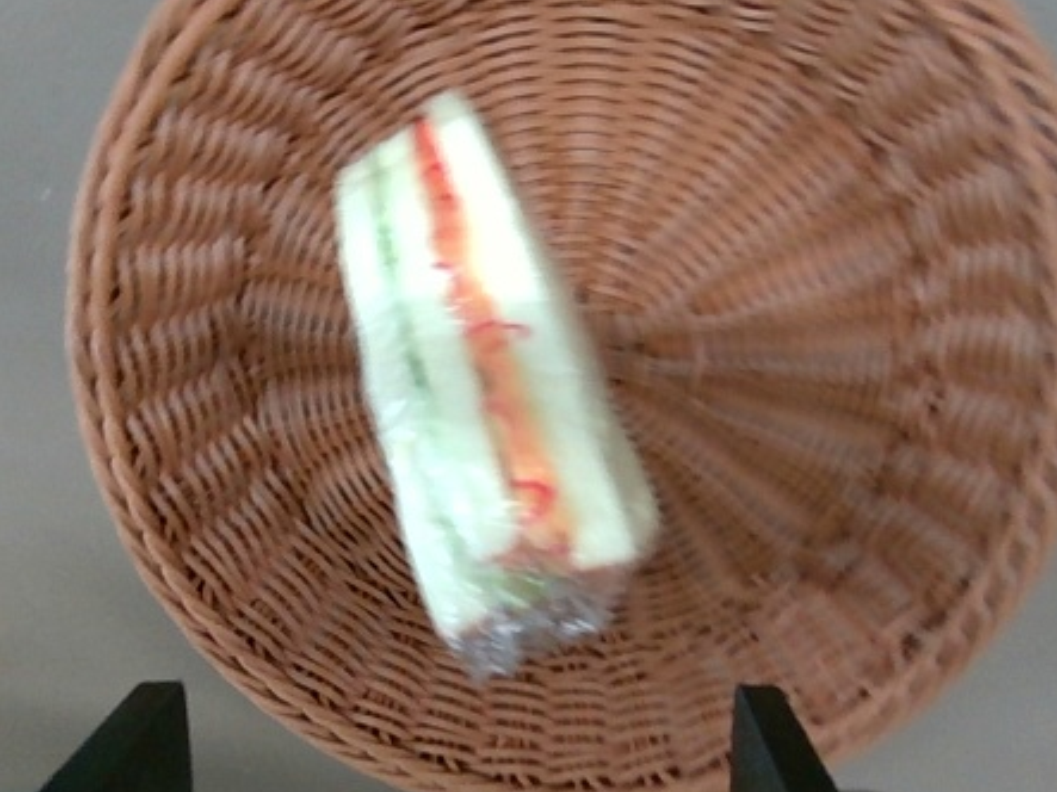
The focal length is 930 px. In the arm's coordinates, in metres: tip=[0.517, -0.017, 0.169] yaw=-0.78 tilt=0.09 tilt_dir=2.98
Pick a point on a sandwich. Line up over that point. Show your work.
Sandwich: at (483, 380)
Where the gripper would land: (489, 615)
Offset right in the picture: about -0.005 m
Offset up in the picture: about 0.045 m
Picture right, in the arm's axes = (cos(yaw), sin(yaw)) = (cos(-0.78), sin(-0.78)) = (0.711, -0.703)
Picture up, in the arm's axes = (-sin(yaw), cos(yaw)) = (0.703, 0.711)
Move = offset right * picture right + offset up * picture up = -0.005 * (0.711, -0.703) + 0.045 * (0.703, 0.711) = (0.028, 0.036) m
Target = tip + move = (0.517, -0.017) + (0.028, 0.036) = (0.545, 0.019) m
Distance to move = sqrt(0.028^2 + 0.036^2) = 0.046 m
Lined up to begin with (within 0.02 m)? 0.046 >= 0.02, so no
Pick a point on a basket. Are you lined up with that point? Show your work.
Basket: at (912, 297)
Where the gripper would land: (489, 615)
Offset right in the picture: about 0.122 m
Offset up in the picture: about 0.054 m
Picture right, in the arm's axes = (cos(yaw), sin(yaw)) = (cos(-0.78), sin(-0.78)) = (0.711, -0.703)
Picture up, in the arm's axes = (-sin(yaw), cos(yaw)) = (0.703, 0.711)
Move = offset right * picture right + offset up * picture up = 0.122 * (0.711, -0.703) + 0.054 * (0.703, 0.711) = (0.125, -0.047) m
Target = tip + move = (0.517, -0.017) + (0.125, -0.047) = (0.642, -0.064) m
Distance to move = sqrt(0.125^2 + (-0.047)^2) = 0.134 m
Lined up (within 0.02 m)? 0.134 >= 0.02, so no
